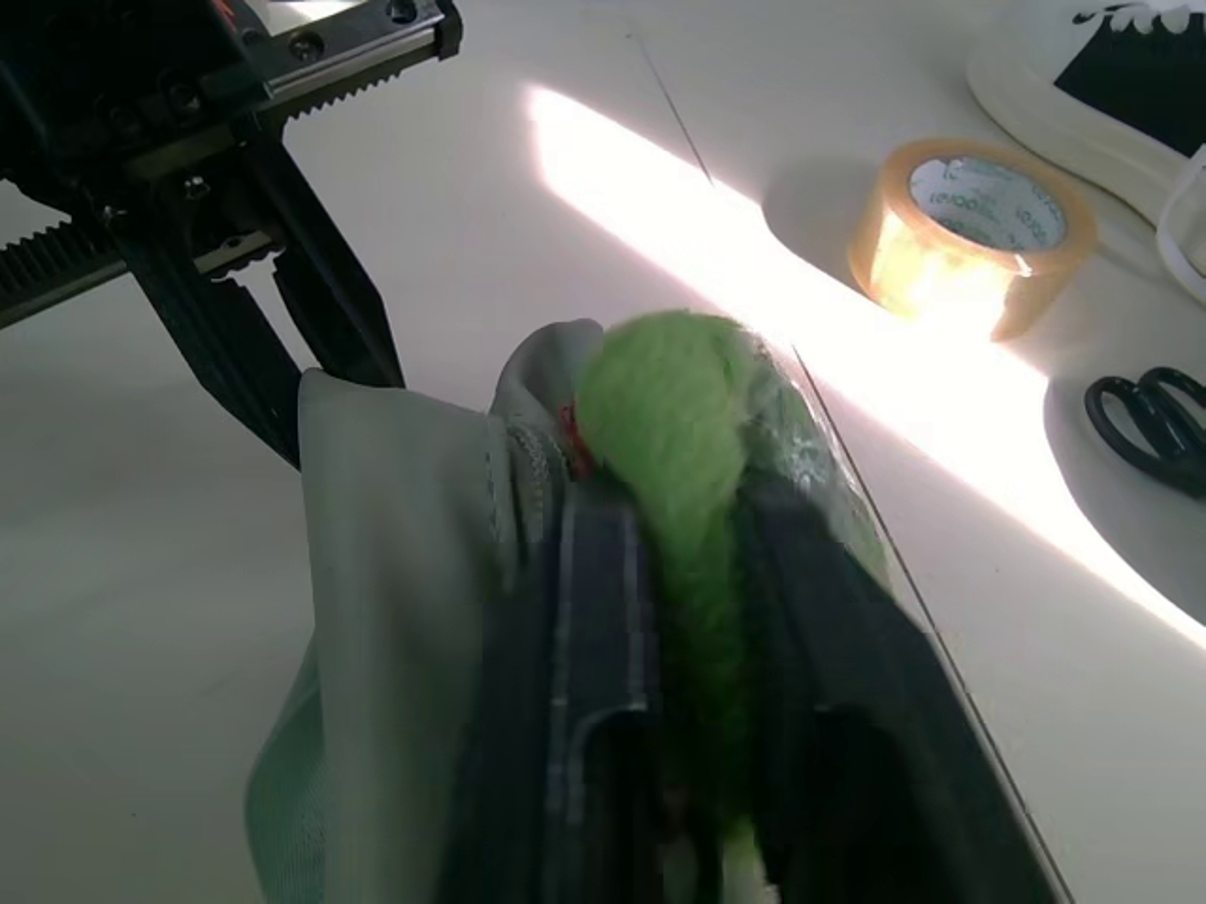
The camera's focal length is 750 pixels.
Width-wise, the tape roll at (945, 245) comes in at 9.4cm.
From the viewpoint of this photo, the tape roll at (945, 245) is 32.9cm away.
